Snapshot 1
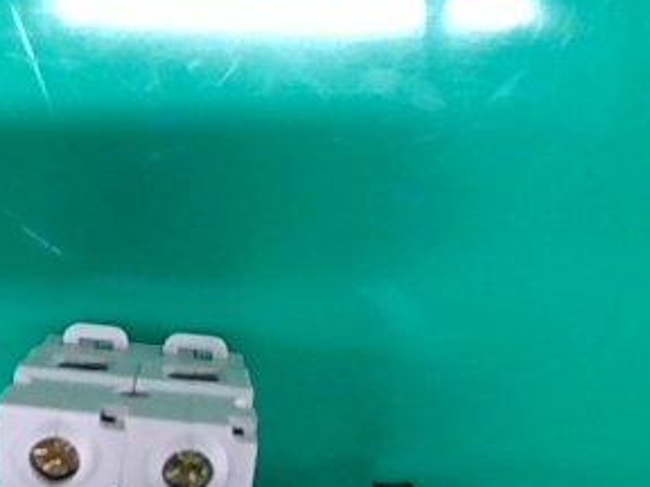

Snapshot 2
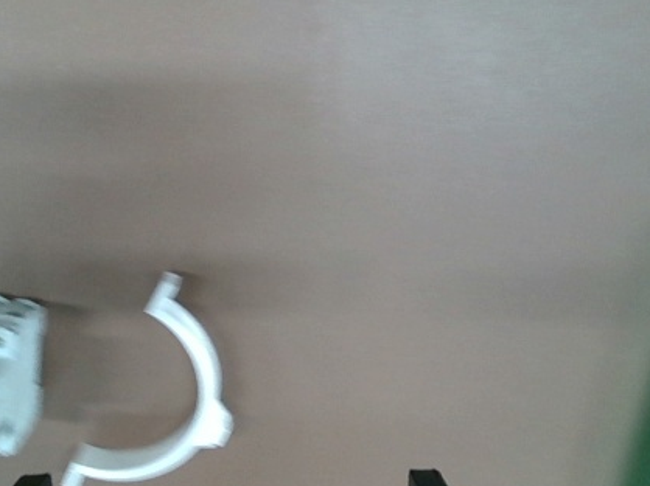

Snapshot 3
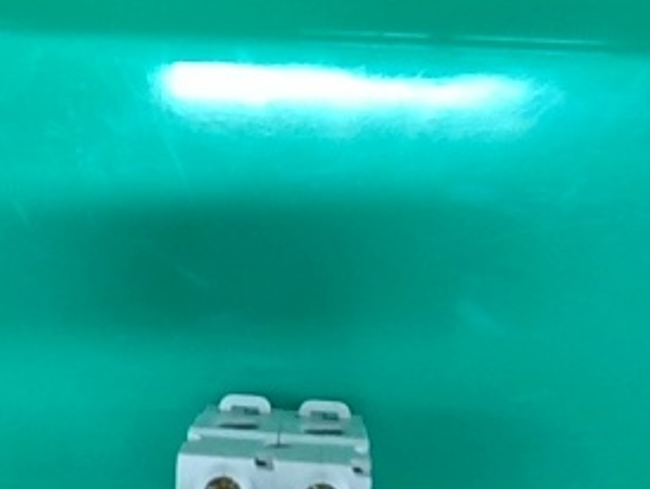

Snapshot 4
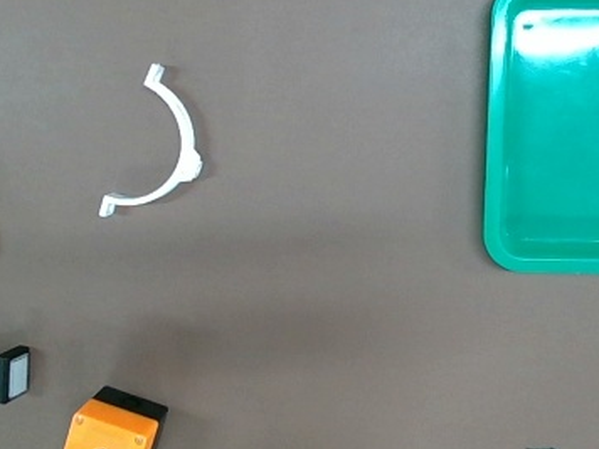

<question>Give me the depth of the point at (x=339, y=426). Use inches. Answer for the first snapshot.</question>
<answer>6.4 in</answer>
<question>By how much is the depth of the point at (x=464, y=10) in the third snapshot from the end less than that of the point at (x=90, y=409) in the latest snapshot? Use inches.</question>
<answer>12.7 in</answer>
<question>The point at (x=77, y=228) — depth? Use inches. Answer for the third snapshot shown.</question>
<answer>8.0 in</answer>
